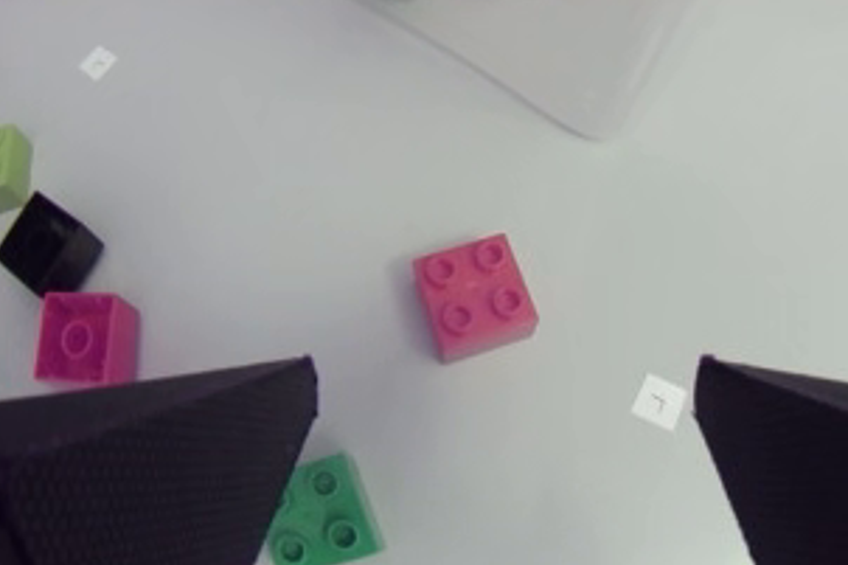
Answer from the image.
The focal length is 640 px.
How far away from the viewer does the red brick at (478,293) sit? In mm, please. 197 millimetres.
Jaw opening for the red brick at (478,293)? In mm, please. 33 millimetres.
